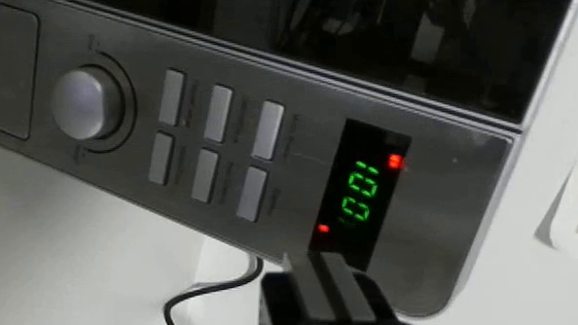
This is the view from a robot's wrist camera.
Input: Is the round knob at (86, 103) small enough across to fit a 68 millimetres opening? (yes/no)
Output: Yes
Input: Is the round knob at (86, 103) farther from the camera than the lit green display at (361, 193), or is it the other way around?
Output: The round knob
